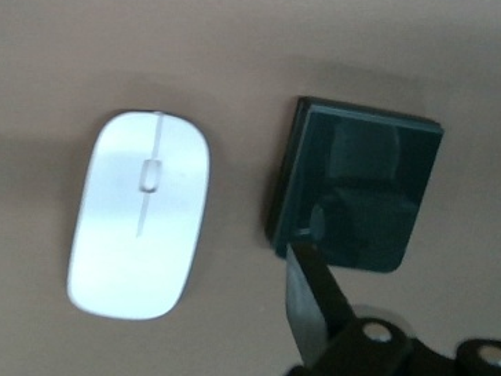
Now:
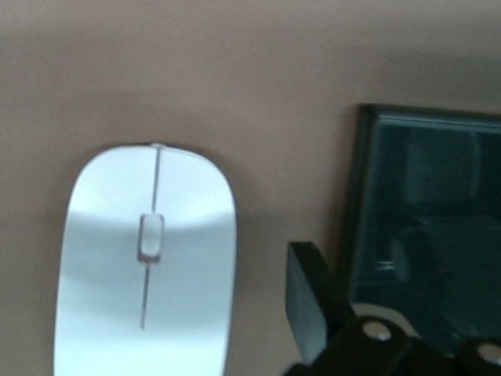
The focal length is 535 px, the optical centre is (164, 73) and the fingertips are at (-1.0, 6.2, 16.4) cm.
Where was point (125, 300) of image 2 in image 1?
[127, 218]
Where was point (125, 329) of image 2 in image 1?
[125, 237]
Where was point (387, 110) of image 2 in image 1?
[317, 102]
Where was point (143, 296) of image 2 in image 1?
[141, 215]
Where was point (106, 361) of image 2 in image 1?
[109, 259]
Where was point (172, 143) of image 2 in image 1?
[169, 112]
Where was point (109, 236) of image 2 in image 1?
[121, 173]
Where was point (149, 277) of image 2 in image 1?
[146, 202]
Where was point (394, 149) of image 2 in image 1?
[318, 129]
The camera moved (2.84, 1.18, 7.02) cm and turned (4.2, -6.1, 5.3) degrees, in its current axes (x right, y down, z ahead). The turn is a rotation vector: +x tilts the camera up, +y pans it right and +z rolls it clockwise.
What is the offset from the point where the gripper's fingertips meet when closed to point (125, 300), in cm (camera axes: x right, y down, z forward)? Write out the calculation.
Same point in image 1: (127, 218)
Lens distortion: small
With the camera's turn undone = (127, 218) rotated by (-4.2, 6.1, -5.3) degrees = (199, 261)
Shift in x = 199 - 125 = 74 px
Pixels from centre = 199 - 164 = 35 px
Depth = (focal length * move right - pixels from centre * move ahead) / shift = (535 * 2.84 - 35 * 7.02) / 74 = (1519.4 - 245.7) / 74 = 1273.7 / 74 = 17.2 cm
Right of the camera = (x - centre x) * depth / focal length = (125 - 164) * 17.2 / 535 = -1.3 cm
Down from the camera = (y - centre y) * depth / focal length = (300 - 73) * 17.2 / 535 = 7.3 cm
From the fingertips = (right, down, depth) - fingertips = (-1.3, 7.3, 17.2) - (-1.0, 6.2, 16.4) = (-0.3, 1.1, 0.8) cm
Between the fingers? maybe
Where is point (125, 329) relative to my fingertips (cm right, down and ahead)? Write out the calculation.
Same point in image 1: (125, 237)
Lens distortion: small
With the camera's turn undone = (125, 237) rotated by (-4.2, 6.1, -5.3) degrees = (199, 281)
Shift in x = 199 - 125 = 74 px
Pixels from centre = 199 - 164 = 35 px
Depth = (focal length * move right - pixels from centre * move ahead) / shift = (535 * 2.84 - 35 * 7.02) / 74 = (1519.4 - 245.7) / 74 = 1273.7 / 74 = 17.2 cm
Right of the camera = (x - centre x) * depth / focal length = (125 - 164) * 17.2 / 535 = -1.3 cm
Down from the camera = (y - centre y) * depth / focal length = (329 - 73) * 17.2 / 535 = 8.2 cm
From the fingertips = (right, down, depth) - fingertips = (-1.3, 8.2, 17.2) - (-1.0, 6.2, 16.4) = (-0.3, 2.0, 0.8) cm
Between the fingers? no
